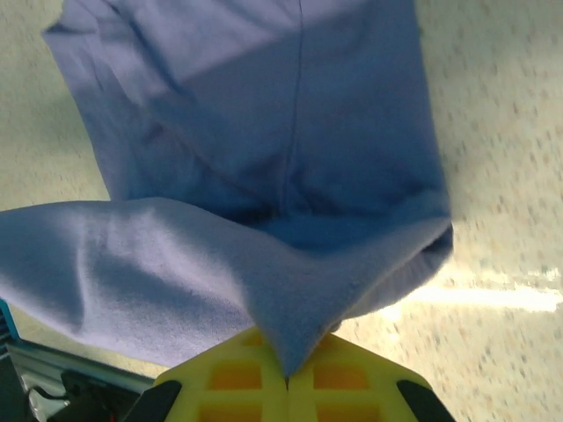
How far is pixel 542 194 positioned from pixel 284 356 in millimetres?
172

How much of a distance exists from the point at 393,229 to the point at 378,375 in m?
0.14

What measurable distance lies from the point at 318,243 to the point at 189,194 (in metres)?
0.13

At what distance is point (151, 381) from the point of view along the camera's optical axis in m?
0.42

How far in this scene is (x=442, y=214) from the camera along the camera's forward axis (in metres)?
0.20

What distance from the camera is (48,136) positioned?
15.22 inches

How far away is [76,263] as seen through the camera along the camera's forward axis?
18.2cm

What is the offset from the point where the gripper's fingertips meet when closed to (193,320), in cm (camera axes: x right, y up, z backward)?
(-4.2, -1.4, -6.3)

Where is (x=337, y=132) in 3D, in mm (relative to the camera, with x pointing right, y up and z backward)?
(33, 50, -211)

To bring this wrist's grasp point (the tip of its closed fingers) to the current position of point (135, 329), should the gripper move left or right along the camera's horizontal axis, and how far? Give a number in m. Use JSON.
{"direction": "left", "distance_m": 0.073}

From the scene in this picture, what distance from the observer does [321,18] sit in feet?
0.67

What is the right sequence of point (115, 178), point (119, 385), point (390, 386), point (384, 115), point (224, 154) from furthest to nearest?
point (119, 385)
point (115, 178)
point (224, 154)
point (384, 115)
point (390, 386)

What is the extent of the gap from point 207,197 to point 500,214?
20.0 cm

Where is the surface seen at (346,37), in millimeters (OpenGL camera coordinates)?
(37, 104, -200)

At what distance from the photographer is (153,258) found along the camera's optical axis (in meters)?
0.17

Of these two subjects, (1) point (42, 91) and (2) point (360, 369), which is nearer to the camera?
(2) point (360, 369)

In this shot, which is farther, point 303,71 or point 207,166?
point 207,166

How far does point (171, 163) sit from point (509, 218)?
0.25m

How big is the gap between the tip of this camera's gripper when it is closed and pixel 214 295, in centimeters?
6.6

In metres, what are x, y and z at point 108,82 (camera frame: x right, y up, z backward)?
(-0.159, 0.121, -0.312)

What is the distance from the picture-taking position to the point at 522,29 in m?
0.16

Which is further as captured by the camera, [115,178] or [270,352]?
[115,178]

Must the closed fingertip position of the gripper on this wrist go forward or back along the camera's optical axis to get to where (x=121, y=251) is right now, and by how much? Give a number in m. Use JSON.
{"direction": "forward", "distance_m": 0.085}

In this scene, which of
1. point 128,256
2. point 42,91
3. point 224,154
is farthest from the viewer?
point 42,91

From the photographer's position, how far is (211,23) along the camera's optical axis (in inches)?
9.55

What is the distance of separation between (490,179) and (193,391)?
184 millimetres

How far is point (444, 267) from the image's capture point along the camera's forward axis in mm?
208
